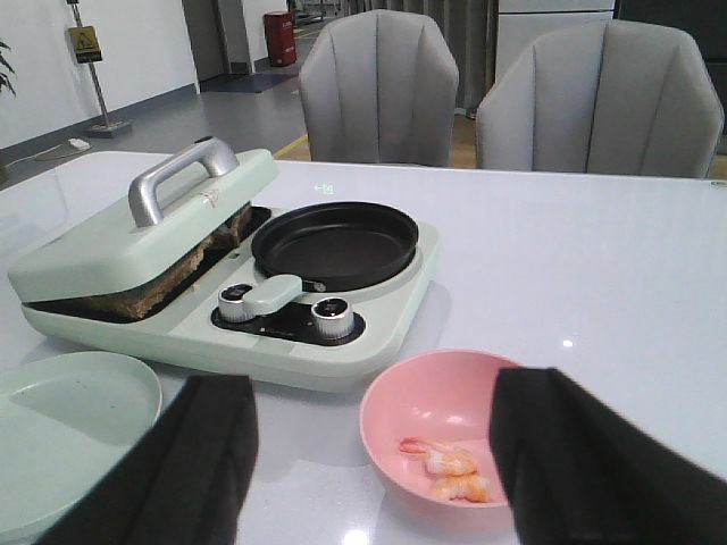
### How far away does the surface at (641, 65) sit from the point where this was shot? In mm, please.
1168 millimetres

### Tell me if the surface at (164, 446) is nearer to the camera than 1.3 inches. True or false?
false

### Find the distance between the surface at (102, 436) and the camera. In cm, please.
43 centimetres

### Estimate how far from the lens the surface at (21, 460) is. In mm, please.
419 millimetres

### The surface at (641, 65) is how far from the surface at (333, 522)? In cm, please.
116 centimetres

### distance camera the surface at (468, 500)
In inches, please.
14 inches

